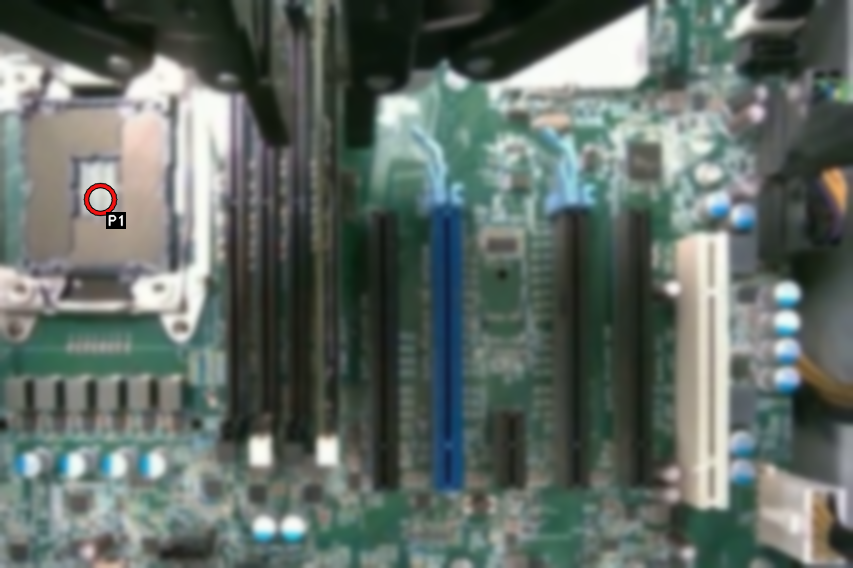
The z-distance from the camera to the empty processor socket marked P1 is 202 mm.
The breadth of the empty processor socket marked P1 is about 47 mm.
